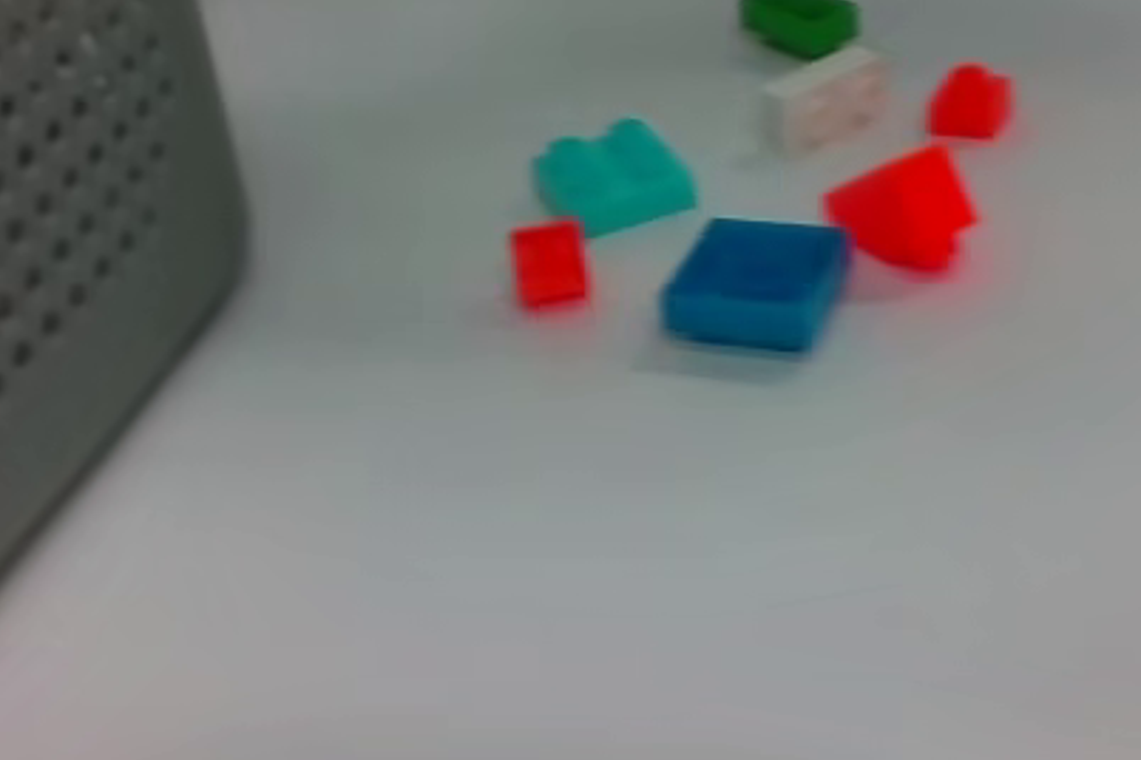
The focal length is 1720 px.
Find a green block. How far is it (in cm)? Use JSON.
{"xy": [807, 24], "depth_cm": 45.6}
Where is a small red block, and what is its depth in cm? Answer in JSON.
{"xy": [549, 250], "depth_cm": 37.7}
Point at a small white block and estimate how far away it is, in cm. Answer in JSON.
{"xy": [833, 97], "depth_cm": 42.0}
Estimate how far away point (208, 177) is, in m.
0.39
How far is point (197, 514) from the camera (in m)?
0.34
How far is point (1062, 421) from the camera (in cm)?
31.6
